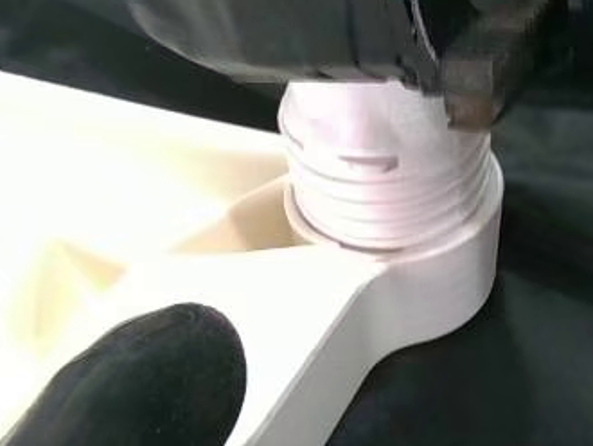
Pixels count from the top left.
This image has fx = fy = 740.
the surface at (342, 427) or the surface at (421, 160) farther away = The surface at (342, 427).
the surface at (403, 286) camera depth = 219 mm.
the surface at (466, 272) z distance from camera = 225 mm.
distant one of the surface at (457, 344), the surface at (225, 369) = The surface at (457, 344).
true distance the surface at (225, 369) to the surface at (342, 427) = 147 mm.
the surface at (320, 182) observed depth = 207 mm.
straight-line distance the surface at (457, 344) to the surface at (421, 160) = 80 mm.
